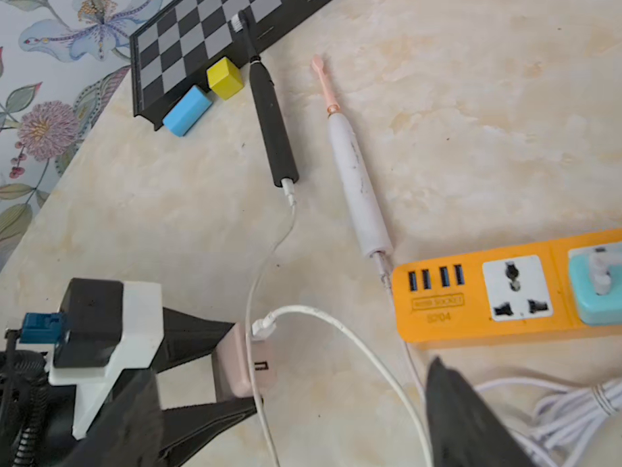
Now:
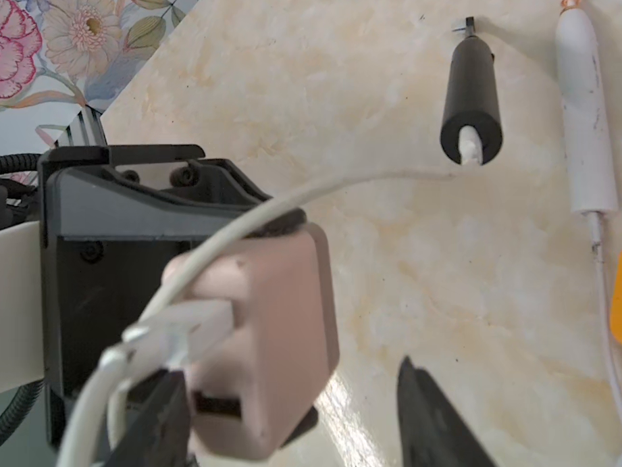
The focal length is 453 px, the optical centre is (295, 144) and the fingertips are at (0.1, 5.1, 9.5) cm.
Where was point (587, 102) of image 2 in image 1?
[353, 175]
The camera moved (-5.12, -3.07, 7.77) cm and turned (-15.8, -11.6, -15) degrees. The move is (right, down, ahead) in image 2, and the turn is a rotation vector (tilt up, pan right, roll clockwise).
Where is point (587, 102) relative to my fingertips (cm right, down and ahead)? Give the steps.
Match in image 1: (353, 175)
Lens distortion: small
Corrected for the turn = (353, 175) rotated by (15.8, 11.6, 15) degrees = (457, 76)
Parallax in x = 457 - 587 = -130 px
Pixels from centre = 457 - 295 = 162 px
Depth = (focal length * move right - pixels from centre * move ahead) / parallax = (453 * (-5.12) - 162 * 7.77) / (-130) = (-2319.36 - 1258.74) / (-130) = -3578.1 / (-130) = 27.5 cm
Right of the camera: about 17.7 cm
Down from the camera: about -2.3 cm
Offset = (right, down, depth) - fingertips = (17.7, -2.3, 27.5) - (0.1, 5.1, 9.5) = (17.6, -7.4, 18.0) cm
Would closing now pinch that exact spot? no
